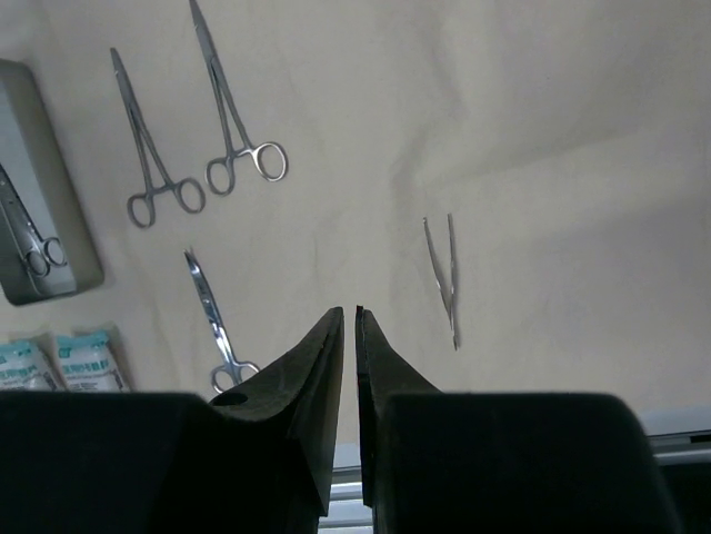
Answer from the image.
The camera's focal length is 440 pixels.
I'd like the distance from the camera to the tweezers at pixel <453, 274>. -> Approx. 32.0 centimeters
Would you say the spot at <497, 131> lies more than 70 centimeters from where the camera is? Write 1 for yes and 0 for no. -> 0
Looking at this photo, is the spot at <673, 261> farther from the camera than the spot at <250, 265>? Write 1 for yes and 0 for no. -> 0
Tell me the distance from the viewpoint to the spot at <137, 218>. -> Approx. 37.1 centimeters
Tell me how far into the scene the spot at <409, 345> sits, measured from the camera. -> Approx. 34.2 centimeters
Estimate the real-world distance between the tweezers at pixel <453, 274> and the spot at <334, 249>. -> Approx. 9.1 centimeters
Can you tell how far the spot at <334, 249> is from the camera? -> Approx. 33.6 centimeters
